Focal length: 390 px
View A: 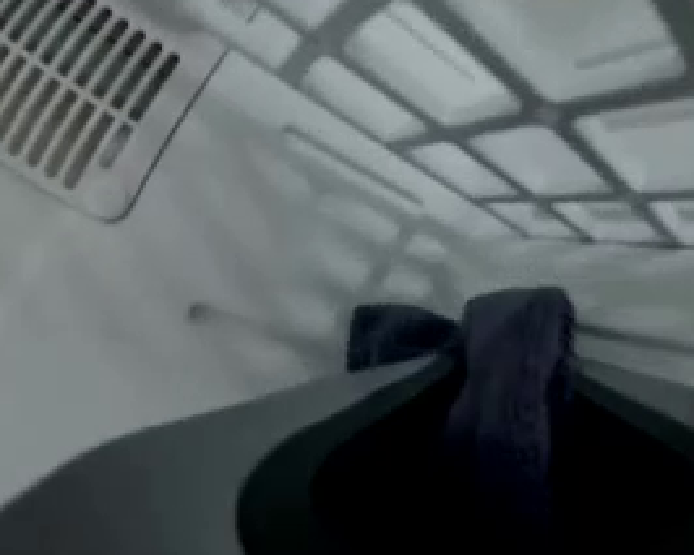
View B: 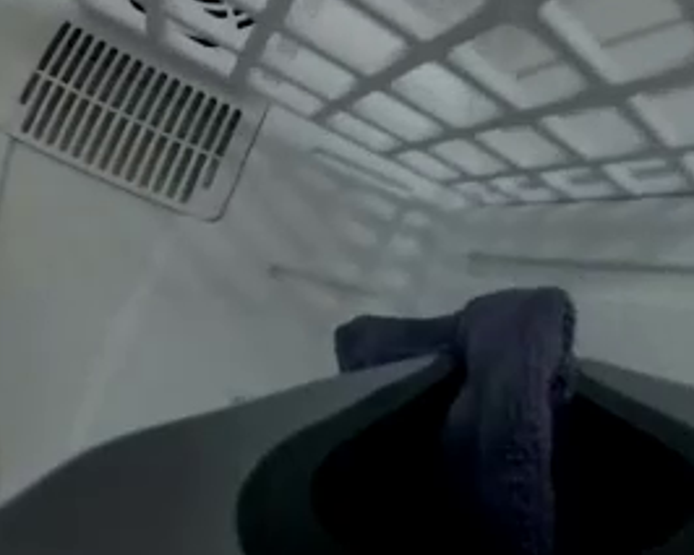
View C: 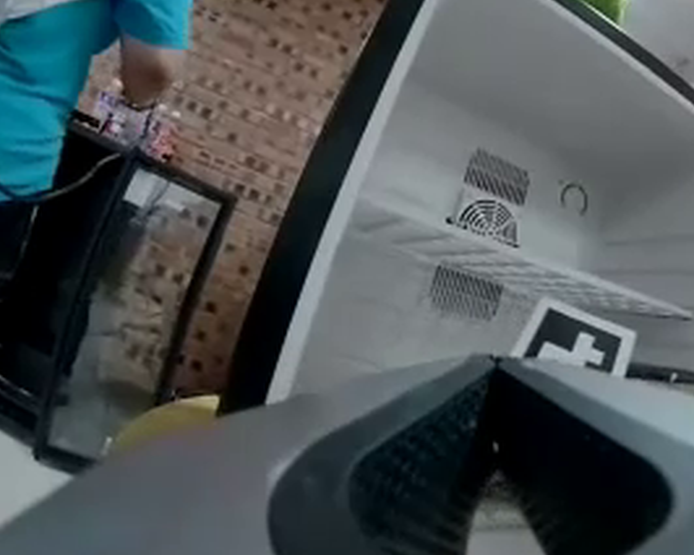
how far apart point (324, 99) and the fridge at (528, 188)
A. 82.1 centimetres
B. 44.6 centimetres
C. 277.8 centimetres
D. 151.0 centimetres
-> D
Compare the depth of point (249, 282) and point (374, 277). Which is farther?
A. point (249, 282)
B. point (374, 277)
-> A
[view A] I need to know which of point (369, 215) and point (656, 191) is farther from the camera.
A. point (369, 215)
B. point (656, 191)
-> A
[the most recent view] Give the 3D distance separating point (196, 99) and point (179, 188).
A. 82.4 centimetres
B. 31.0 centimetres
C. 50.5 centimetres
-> C
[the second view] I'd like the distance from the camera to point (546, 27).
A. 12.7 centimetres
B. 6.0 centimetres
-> B
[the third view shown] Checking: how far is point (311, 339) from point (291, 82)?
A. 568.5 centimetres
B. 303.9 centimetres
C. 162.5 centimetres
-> C
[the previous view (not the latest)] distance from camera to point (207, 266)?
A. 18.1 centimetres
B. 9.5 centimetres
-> A
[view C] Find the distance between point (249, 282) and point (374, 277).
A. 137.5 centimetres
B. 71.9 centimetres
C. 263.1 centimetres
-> A
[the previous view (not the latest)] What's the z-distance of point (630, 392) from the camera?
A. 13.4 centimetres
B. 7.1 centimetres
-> B
